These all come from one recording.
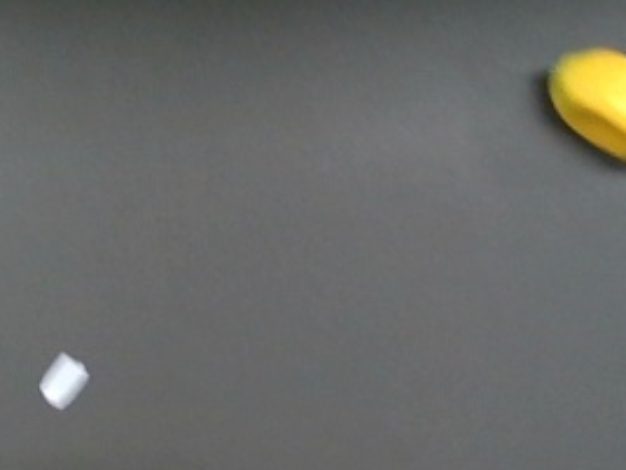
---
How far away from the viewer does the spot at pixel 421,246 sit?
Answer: 566 millimeters
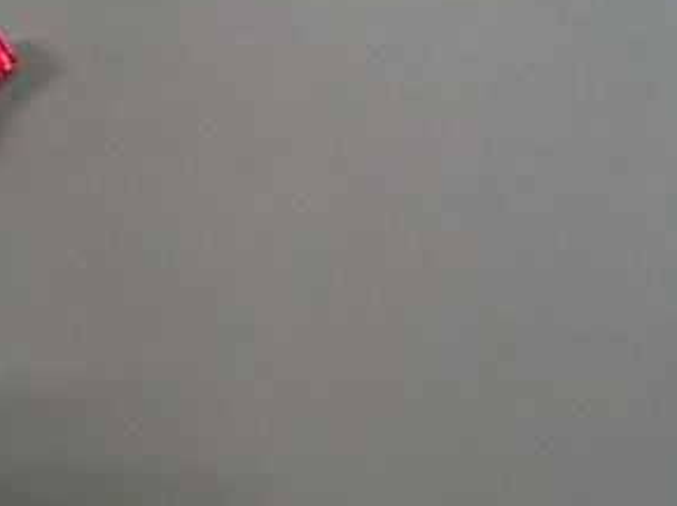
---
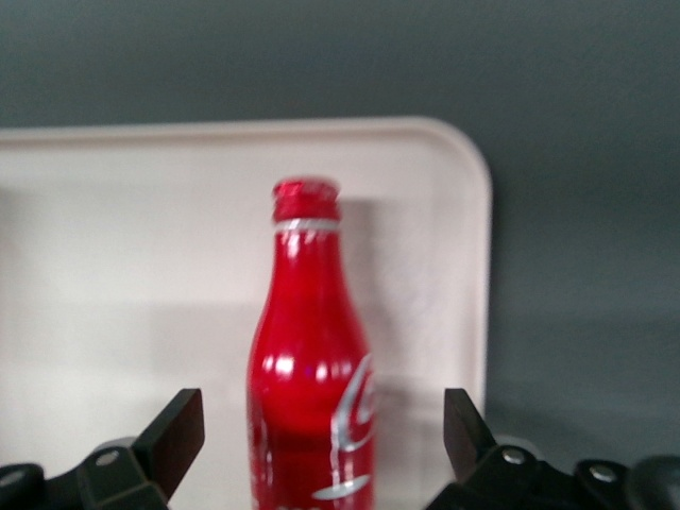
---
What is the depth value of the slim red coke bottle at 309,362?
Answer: 165 millimeters
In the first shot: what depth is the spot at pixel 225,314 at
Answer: 561 millimeters
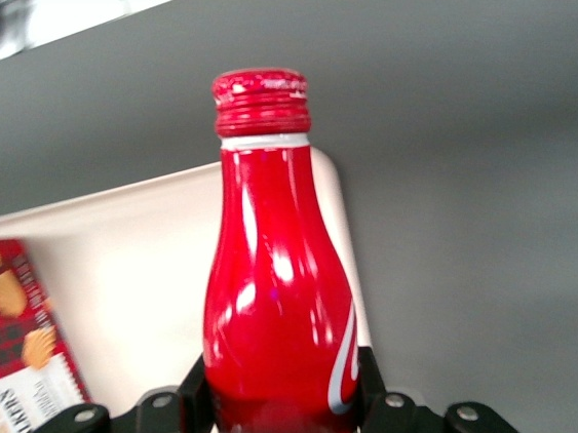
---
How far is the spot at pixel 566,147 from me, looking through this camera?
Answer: 297 millimeters
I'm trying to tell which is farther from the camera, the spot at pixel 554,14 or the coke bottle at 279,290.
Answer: the spot at pixel 554,14
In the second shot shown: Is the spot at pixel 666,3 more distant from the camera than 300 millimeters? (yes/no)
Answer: yes
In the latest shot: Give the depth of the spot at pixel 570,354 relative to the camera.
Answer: 293 millimeters
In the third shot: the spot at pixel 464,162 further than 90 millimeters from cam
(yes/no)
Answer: yes
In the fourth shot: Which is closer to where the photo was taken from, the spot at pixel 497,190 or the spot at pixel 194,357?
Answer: the spot at pixel 497,190
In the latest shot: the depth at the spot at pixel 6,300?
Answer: 344 millimeters
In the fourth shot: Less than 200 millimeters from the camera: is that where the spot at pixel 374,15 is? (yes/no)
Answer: no
